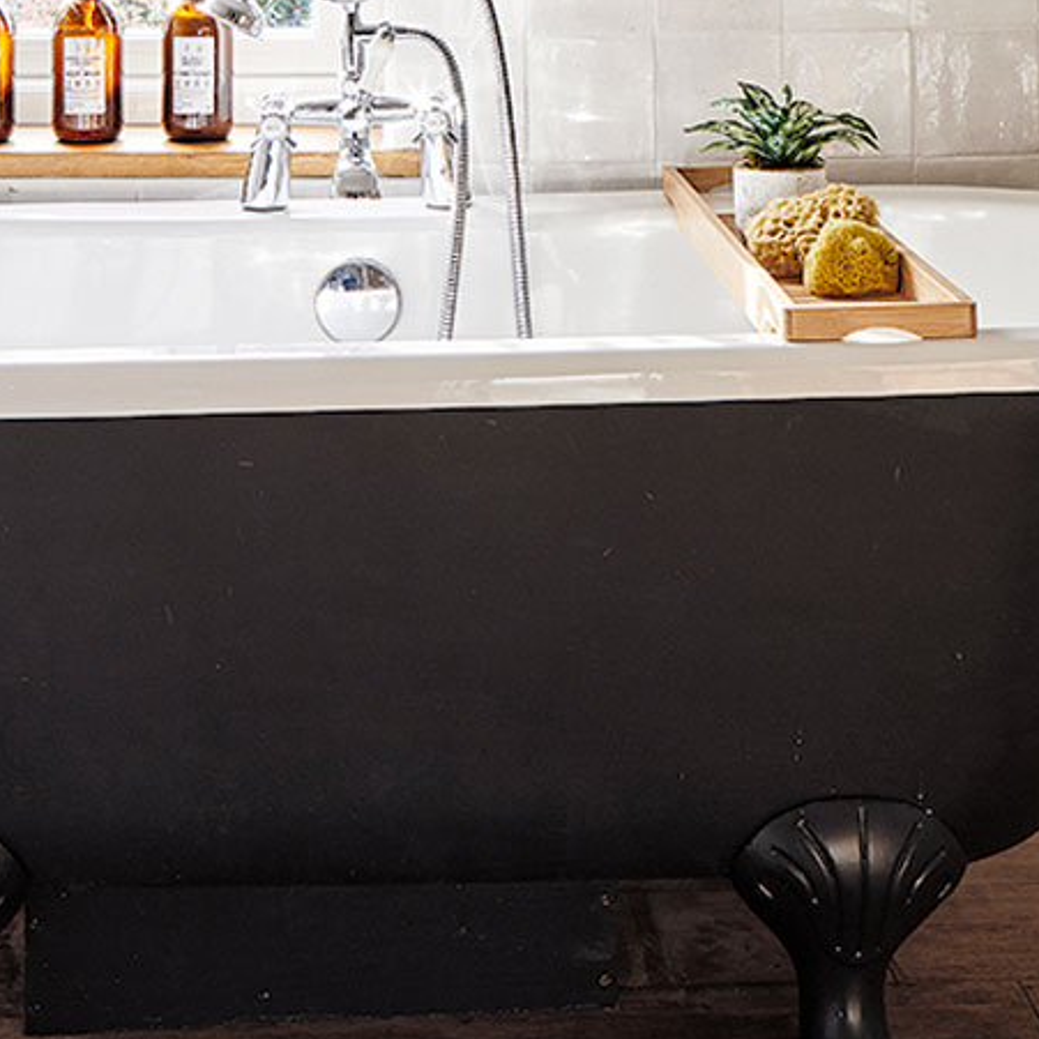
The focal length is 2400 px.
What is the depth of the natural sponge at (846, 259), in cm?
197.2
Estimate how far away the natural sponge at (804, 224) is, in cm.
216.0
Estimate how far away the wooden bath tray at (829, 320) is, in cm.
191.0
